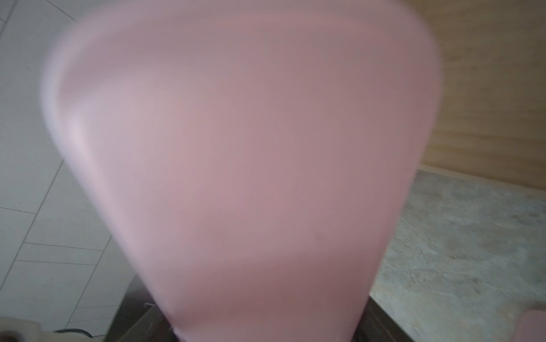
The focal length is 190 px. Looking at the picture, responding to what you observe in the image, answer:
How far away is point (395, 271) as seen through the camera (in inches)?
13.44

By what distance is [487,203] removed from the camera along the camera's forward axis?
295 mm

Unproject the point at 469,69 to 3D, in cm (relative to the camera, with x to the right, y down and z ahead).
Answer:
(19.4, -9.8, 18.1)

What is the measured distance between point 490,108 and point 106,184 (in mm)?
283

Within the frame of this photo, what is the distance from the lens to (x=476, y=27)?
18.6cm

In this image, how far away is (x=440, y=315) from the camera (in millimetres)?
291

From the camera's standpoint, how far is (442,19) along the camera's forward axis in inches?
8.15

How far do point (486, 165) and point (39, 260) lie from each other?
0.737 m

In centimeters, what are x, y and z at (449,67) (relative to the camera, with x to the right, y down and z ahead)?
(18.6, -10.6, 19.3)

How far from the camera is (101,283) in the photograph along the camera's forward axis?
0.501 m

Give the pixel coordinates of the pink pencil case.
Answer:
[236,148]

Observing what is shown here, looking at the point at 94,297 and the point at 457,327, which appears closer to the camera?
the point at 457,327

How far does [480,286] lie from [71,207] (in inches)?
29.32

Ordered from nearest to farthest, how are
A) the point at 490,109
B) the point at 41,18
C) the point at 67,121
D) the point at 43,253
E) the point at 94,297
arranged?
the point at 67,121
the point at 490,109
the point at 41,18
the point at 43,253
the point at 94,297

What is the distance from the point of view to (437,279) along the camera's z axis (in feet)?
1.000

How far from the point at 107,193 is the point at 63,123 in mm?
26

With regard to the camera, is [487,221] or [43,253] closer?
[487,221]

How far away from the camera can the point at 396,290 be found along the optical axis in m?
0.333
